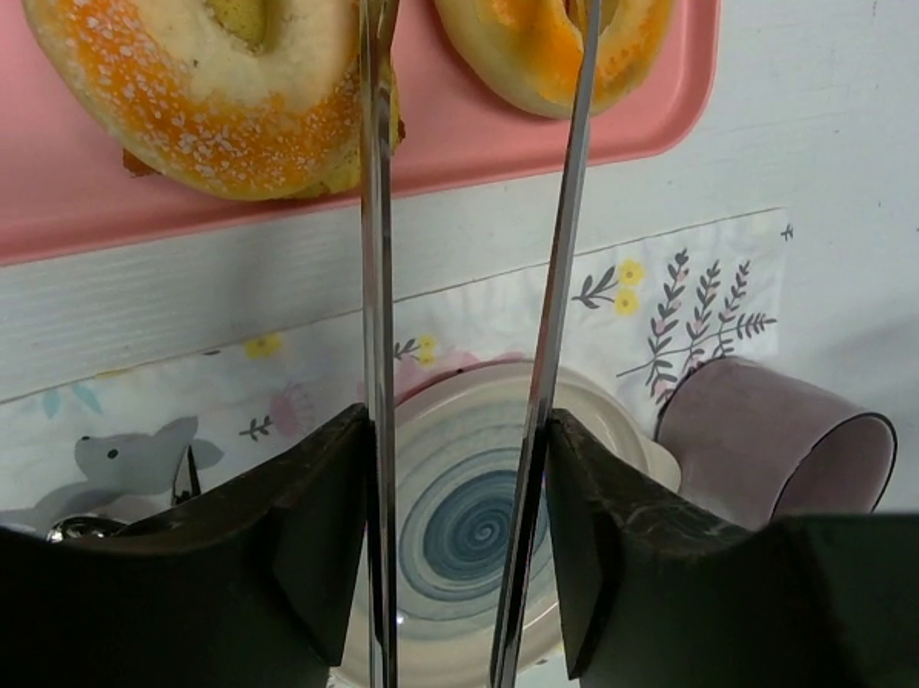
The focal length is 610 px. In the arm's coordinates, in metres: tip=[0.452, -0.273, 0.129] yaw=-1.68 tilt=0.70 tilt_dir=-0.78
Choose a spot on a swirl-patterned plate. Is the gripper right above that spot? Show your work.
Swirl-patterned plate: pixel (615, 424)
Going straight down, the gripper lands at: (342, 309)
Error right in the image ≈ 0.136 m
Error up in the image ≈ -0.079 m
Image right, in the arm's axes = (cos(yaw), sin(yaw)) = (cos(-1.68), sin(-1.68)) = (-0.109, -0.994)
Image up, in the arm's axes = (-sin(yaw), cos(yaw)) = (0.994, -0.109)
Move = error right × image right + error up × image up = 0.136 × (-0.109, -0.994) + (-0.079) × (0.994, -0.109) = (-0.093, -0.127) m
Goal = tip + move = (0.452, -0.273) + (-0.093, -0.127) = (0.359, -0.400) m
Distance to move = √((-0.093)² + (-0.127)²) = 0.157 m
Lined up (within 0.02 m)? 0.157 ≥ 0.02, so no
